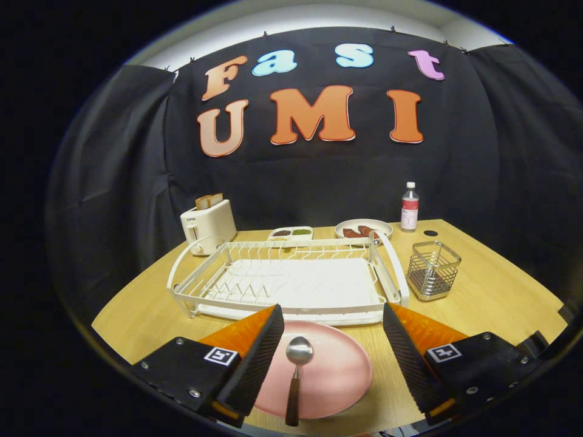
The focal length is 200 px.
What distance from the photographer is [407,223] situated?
0.602m

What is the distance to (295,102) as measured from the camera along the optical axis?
70.2 cm

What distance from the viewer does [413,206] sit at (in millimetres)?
576

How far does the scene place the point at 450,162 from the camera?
0.640 metres

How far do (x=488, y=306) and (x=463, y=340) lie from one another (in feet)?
1.082

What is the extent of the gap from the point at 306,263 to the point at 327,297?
6.09 inches

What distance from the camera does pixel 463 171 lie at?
61.3 centimetres

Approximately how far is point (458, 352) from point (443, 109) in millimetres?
1007

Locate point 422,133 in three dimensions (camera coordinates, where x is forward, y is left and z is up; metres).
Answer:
(0.629, -0.527, 0.426)

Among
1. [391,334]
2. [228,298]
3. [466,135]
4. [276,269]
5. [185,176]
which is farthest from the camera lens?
[185,176]

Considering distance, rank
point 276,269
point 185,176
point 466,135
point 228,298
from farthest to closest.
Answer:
1. point 185,176
2. point 466,135
3. point 276,269
4. point 228,298

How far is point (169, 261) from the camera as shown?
0.635 meters

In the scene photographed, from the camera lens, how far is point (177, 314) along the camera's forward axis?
340mm

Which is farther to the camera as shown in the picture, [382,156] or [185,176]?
[185,176]

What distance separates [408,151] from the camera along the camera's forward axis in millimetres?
670

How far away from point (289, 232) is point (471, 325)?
2.104ft

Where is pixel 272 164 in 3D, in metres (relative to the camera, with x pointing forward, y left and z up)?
(0.810, 0.087, 0.258)

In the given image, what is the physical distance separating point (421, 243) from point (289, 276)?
31.2cm

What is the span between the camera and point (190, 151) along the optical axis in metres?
0.878

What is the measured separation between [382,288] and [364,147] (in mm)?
619

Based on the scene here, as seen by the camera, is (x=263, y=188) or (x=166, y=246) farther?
(x=166, y=246)

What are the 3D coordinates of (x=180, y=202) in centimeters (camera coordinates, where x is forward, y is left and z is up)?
(96.6, 61.3, 10.5)

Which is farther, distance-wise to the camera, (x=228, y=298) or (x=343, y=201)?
(x=343, y=201)
